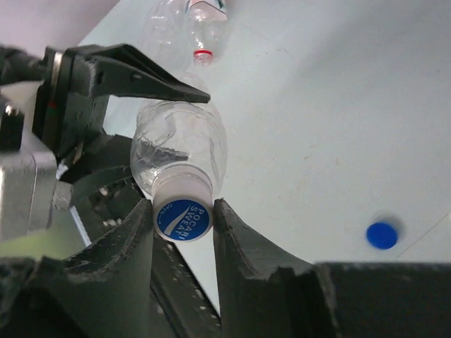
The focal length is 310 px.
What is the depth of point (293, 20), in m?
0.46
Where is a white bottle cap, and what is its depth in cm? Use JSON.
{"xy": [183, 196], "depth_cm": 13.1}
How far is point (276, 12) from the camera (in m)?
0.48
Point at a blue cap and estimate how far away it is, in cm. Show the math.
Location: (381, 233)
Opposite edges: (382, 222), (382, 249)
Size in the image = 249 - 222 = 27 px
Real size ~ 3.0 cm
Distance = focal length * real size / size in the image = 310 * 3.0 / 27 = 34.4 cm
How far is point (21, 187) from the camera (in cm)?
12.1
